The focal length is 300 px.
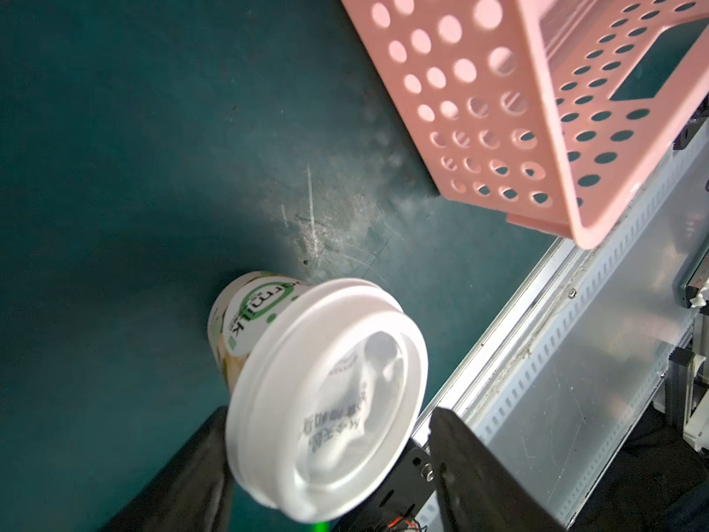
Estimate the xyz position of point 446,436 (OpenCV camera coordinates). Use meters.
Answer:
(0.027, 0.047, 0.091)

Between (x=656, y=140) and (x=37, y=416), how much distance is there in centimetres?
29.0

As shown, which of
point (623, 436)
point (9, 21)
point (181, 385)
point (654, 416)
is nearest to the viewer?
point (9, 21)

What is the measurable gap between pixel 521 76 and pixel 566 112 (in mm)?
115

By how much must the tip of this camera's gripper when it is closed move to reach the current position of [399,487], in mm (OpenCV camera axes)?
(41, 115, 146)

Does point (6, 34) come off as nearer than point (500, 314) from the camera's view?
Yes

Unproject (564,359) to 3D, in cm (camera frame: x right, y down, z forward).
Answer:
(24.0, 10.0, 36.3)

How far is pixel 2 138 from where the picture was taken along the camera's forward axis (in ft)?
0.291

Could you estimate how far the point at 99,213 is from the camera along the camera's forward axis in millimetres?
107

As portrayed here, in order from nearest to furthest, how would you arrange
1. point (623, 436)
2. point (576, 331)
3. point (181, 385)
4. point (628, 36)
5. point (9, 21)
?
point (9, 21) < point (181, 385) < point (628, 36) < point (576, 331) < point (623, 436)

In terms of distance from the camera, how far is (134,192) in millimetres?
111

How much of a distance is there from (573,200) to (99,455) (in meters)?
0.226

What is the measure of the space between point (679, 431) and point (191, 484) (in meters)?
1.051

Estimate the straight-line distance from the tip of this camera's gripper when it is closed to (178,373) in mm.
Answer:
90

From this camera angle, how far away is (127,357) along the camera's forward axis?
12.6 centimetres

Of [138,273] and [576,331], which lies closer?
[138,273]

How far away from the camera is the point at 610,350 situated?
17.10 inches

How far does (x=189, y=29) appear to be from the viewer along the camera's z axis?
0.106 m

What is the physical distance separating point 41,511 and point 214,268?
0.410 ft

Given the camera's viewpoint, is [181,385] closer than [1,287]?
No

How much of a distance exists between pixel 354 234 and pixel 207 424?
0.371 feet

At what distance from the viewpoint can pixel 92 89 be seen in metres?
0.097

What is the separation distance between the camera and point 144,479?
0.477ft

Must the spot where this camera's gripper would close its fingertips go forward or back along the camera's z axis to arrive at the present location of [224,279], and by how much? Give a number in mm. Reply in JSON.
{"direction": "forward", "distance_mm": 43}

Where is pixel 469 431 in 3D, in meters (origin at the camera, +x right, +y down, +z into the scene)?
(0.031, 0.042, 0.085)

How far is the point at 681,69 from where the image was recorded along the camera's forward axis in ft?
0.515

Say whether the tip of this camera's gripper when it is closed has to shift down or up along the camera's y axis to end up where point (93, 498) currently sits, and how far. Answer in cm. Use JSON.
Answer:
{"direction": "down", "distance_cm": 5.5}
